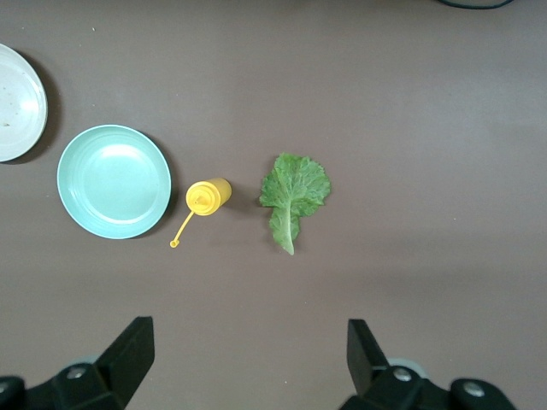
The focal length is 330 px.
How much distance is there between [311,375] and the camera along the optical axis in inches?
25.48

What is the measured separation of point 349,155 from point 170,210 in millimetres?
338

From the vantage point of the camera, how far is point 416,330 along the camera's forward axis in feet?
2.08

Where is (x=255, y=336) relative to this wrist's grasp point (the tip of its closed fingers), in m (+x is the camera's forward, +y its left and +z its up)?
(0.472, 0.029, -0.192)

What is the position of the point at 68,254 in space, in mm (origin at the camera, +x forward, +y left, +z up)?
(614, 387, -91)

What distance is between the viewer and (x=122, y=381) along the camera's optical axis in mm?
119

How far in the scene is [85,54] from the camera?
0.56 meters

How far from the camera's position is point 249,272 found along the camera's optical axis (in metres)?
0.62

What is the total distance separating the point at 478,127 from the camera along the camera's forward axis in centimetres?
57.8

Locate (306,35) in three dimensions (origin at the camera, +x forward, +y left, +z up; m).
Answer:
(0.558, -0.052, 0.290)

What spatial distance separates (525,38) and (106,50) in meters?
0.71

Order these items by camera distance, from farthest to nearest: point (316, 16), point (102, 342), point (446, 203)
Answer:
point (102, 342) > point (446, 203) > point (316, 16)

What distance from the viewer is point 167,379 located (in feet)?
2.13

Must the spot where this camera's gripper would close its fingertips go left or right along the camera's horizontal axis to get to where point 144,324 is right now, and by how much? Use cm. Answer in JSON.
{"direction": "left", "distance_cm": 4.5}

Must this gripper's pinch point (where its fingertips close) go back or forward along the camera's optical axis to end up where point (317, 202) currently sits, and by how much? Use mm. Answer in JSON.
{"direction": "forward", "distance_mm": 420}

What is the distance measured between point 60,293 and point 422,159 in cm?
71.8

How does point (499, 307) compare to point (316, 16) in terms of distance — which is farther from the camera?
point (499, 307)

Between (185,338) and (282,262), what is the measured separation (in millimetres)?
242

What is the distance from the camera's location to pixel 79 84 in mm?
571

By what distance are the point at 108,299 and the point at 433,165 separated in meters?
0.65

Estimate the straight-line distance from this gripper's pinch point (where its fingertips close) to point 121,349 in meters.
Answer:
0.06

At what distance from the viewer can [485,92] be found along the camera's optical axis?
1.868 ft

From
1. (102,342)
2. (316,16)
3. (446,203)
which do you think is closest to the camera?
(316,16)

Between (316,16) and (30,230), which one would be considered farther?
(30,230)

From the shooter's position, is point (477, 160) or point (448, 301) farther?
point (448, 301)

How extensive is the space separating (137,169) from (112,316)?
289 millimetres

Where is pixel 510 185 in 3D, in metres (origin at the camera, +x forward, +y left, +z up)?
(0.592, -0.425, 0.037)
